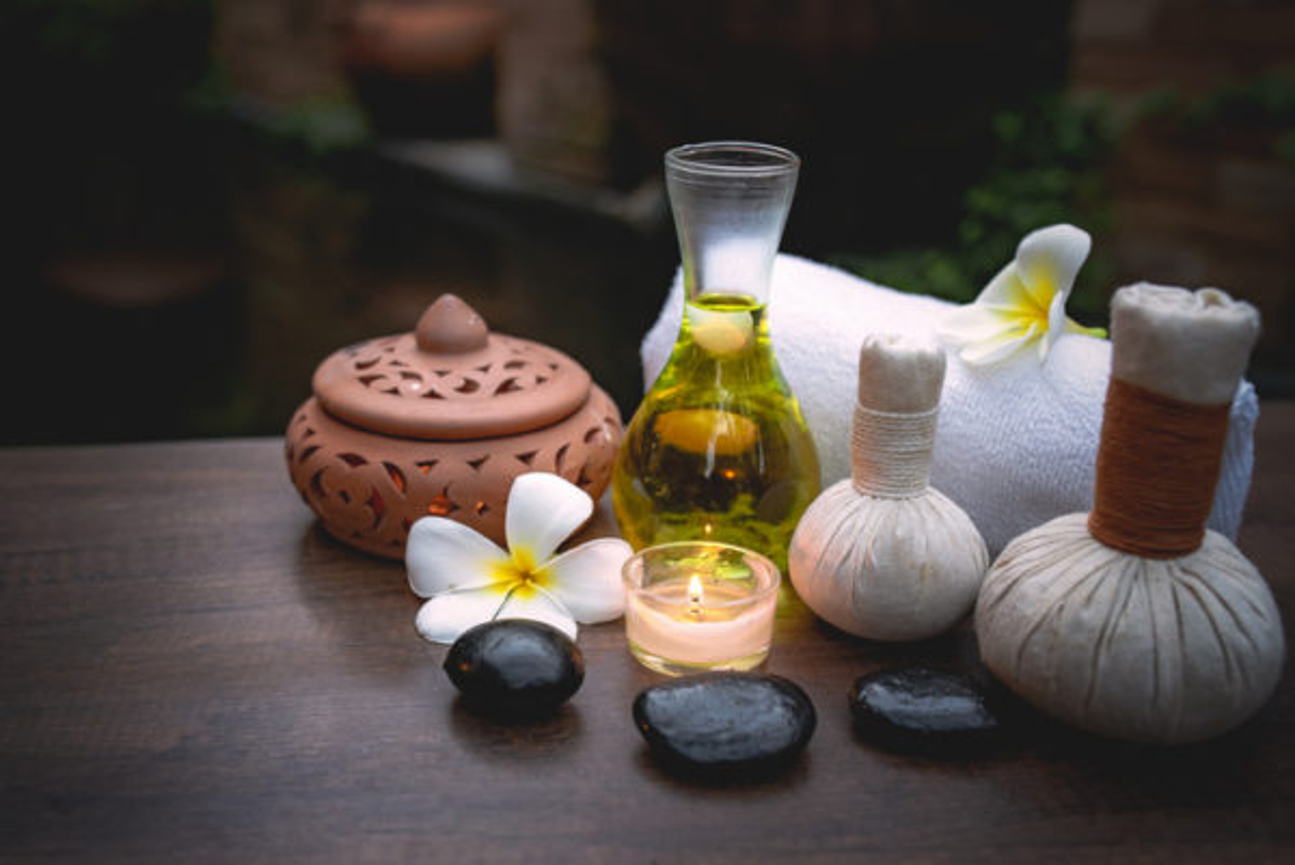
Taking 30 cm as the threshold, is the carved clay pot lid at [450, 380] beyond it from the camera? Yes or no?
Yes.

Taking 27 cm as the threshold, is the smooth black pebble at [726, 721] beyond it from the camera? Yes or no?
Yes.

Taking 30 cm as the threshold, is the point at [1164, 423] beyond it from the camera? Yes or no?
Yes.

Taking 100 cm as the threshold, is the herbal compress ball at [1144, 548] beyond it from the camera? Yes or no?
No.

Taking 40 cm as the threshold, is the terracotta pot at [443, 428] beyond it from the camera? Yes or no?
Yes.

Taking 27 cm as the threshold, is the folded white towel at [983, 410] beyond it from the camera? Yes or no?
Yes.

